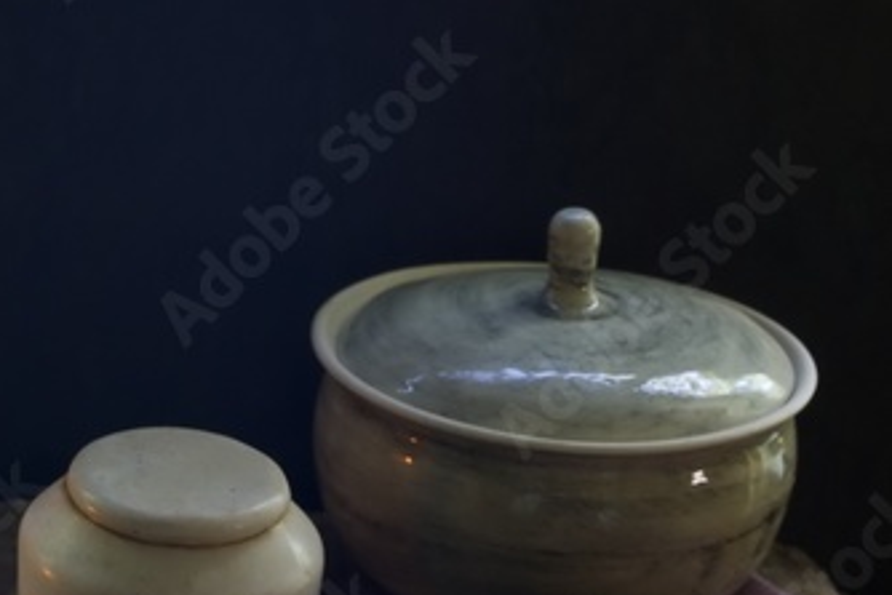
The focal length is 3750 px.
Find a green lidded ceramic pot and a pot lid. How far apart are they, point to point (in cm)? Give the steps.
Green lidded ceramic pot: pixel (554, 433), depth: about 119.3 cm
Pot lid: pixel (564, 348), depth: about 122.0 cm
Difference in the image plane: about 2.8 cm
Depth difference = 122.0 - 119.3 = 2.7 cm
Distance = sqrt(difference in the image plane^2 + depth difference^2) = sqrt(2.8^2 + 2.7^2) = 3.9 cm
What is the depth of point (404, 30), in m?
1.398
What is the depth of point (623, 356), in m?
1.218
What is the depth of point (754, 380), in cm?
121.5
